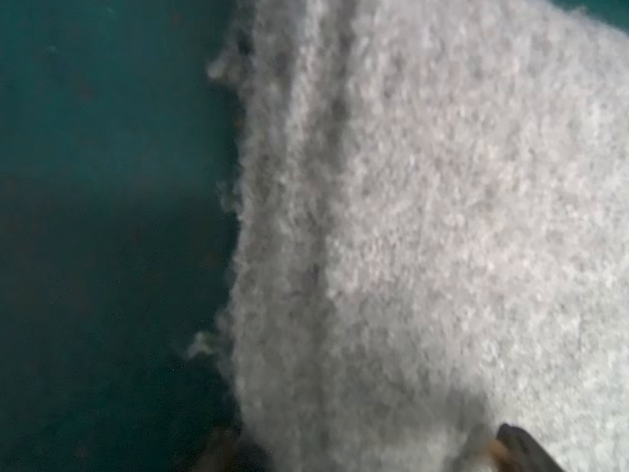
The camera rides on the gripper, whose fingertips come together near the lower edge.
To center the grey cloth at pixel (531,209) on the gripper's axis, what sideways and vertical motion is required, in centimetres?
Move the gripper 4.0 centimeters right and 5.3 centimeters up.
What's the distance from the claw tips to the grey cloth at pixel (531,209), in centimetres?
That's about 7.0 centimeters.
